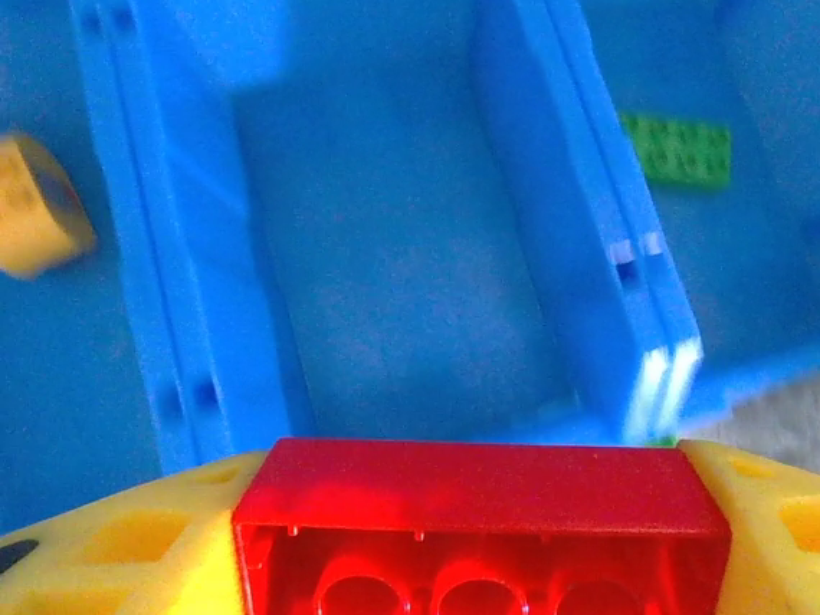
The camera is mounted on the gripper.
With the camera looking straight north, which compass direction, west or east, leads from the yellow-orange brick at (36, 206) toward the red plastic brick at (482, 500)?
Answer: east
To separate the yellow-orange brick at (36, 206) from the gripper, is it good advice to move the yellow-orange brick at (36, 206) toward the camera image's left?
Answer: yes
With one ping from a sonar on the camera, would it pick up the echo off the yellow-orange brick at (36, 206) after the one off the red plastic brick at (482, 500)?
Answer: yes
